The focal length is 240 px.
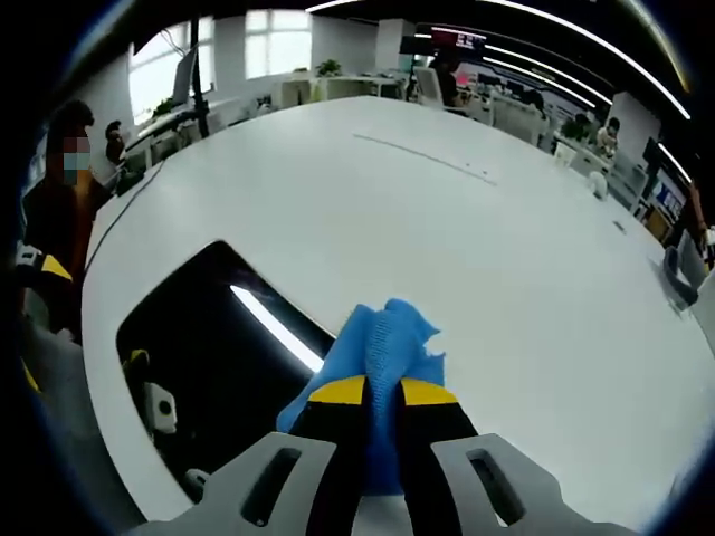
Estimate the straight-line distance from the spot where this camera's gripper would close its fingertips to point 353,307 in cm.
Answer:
5.5

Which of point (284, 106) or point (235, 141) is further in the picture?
point (284, 106)

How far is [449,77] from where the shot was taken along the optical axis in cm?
134.3

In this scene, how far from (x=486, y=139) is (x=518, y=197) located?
1.221 feet

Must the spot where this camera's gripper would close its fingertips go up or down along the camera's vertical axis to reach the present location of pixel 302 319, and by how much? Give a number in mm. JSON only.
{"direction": "up", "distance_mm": 24}

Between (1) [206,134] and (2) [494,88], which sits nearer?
(1) [206,134]

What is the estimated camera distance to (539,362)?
14.0 centimetres

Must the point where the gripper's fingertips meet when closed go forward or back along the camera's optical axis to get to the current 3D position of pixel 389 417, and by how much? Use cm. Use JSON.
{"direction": "back", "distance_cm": 3.8}

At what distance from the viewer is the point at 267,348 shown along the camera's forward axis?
0.14 meters

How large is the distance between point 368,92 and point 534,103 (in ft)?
9.73

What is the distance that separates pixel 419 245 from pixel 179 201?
349mm

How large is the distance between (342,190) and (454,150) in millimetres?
290

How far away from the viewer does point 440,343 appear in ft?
0.50

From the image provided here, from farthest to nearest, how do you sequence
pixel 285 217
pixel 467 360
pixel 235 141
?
pixel 235 141 > pixel 285 217 > pixel 467 360

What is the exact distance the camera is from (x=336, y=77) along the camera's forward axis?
2742 millimetres

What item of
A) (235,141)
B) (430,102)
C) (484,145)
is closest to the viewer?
(235,141)

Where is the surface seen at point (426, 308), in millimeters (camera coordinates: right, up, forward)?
(41, -26, 169)

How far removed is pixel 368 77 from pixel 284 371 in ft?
13.97

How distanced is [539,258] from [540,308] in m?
0.07

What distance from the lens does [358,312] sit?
5.49 inches

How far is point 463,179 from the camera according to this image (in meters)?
0.32

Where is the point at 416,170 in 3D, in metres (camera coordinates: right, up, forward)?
(0.067, 0.153, 0.324)

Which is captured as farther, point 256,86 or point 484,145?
point 256,86

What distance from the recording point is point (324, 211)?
239 millimetres

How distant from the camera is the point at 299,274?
7.21 inches

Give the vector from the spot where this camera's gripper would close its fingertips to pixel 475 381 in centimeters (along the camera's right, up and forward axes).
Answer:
(5.8, -1.6, 0.6)

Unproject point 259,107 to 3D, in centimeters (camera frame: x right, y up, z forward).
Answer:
(-215.3, 321.2, 336.3)
